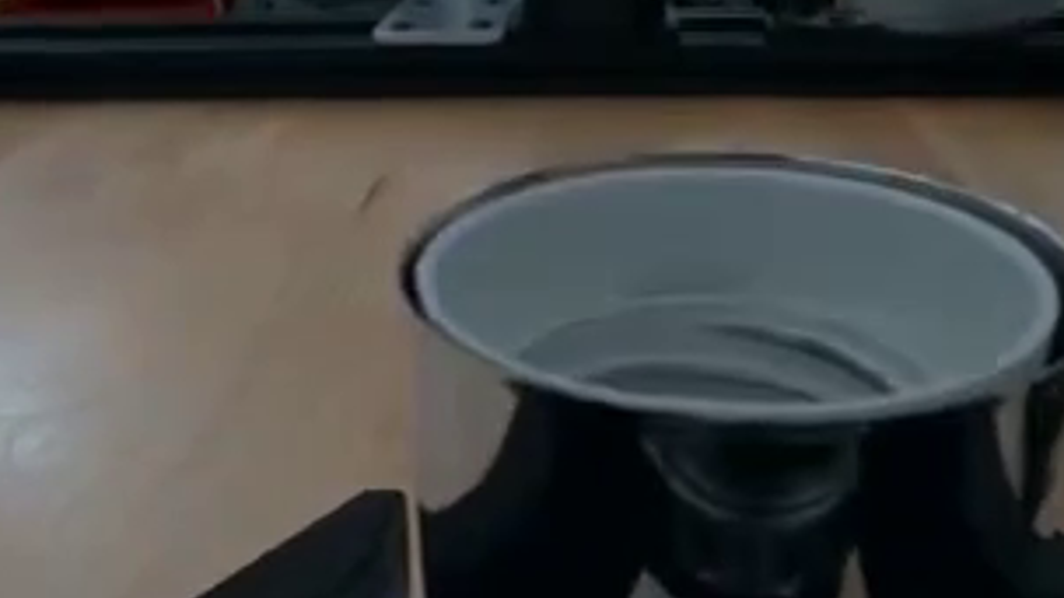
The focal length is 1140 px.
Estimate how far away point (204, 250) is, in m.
0.29
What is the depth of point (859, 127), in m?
0.40
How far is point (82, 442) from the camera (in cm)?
20.2
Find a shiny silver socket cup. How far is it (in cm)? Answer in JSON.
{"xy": [754, 361], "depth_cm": 8.9}
